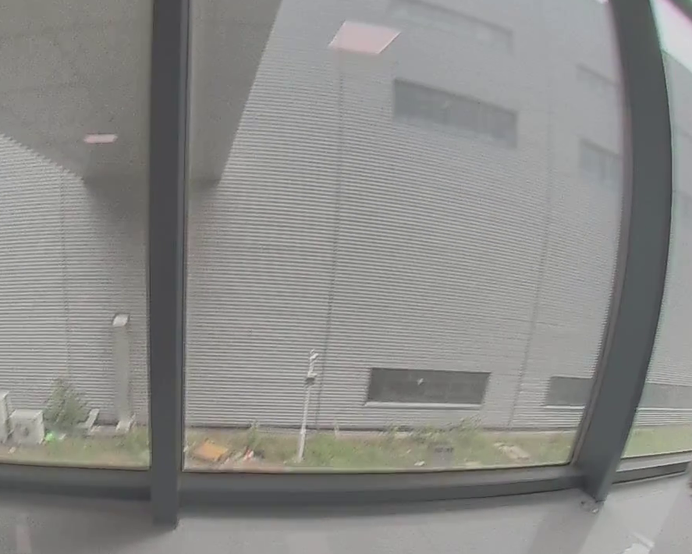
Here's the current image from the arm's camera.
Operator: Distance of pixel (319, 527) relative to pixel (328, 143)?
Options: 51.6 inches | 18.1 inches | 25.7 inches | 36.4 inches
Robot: 36.4 inches
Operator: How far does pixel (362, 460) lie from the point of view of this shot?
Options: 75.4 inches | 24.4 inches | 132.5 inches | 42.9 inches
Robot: 42.9 inches
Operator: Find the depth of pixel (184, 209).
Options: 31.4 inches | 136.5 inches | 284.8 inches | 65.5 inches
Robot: 31.4 inches
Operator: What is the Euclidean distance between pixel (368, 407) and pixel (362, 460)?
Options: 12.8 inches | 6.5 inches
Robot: 6.5 inches
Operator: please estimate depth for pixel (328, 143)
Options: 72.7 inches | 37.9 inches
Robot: 37.9 inches
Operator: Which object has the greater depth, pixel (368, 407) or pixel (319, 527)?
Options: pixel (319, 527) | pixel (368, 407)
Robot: pixel (368, 407)
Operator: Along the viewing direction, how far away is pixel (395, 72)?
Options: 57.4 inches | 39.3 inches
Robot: 39.3 inches
